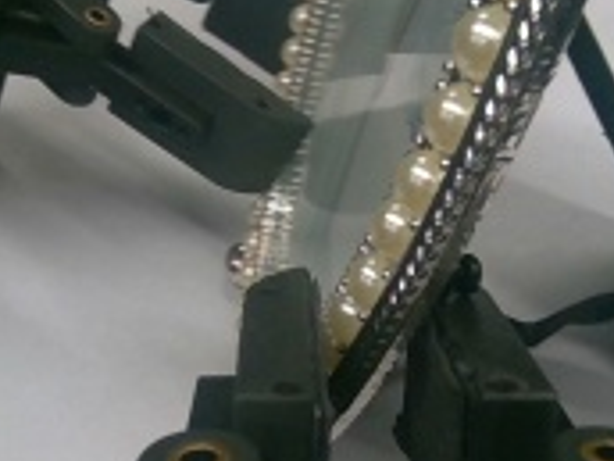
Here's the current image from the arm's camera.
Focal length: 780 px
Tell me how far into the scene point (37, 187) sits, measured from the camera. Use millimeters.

245 millimeters

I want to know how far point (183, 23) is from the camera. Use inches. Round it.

12 inches

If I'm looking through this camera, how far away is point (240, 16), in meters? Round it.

0.21 meters

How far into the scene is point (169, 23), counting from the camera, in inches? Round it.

7 inches

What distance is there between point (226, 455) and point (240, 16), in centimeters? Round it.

16 centimeters

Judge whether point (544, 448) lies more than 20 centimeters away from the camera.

no

